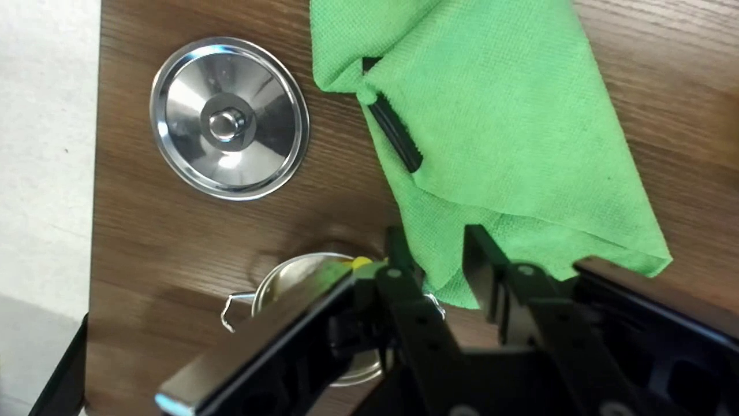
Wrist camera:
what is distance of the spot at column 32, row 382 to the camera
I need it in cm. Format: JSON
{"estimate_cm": 149.2}
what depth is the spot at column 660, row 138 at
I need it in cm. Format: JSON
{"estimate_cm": 28.9}
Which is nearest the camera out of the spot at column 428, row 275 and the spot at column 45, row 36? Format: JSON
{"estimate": "spot at column 428, row 275"}
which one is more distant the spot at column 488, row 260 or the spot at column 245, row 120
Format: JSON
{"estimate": "spot at column 245, row 120"}
